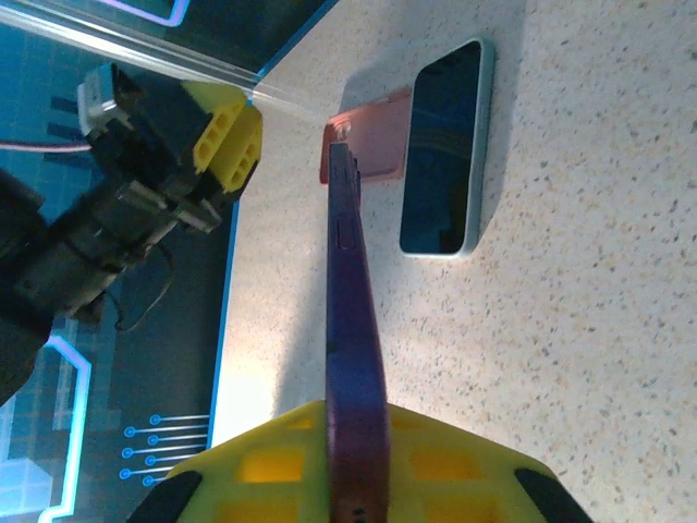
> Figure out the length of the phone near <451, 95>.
149 mm
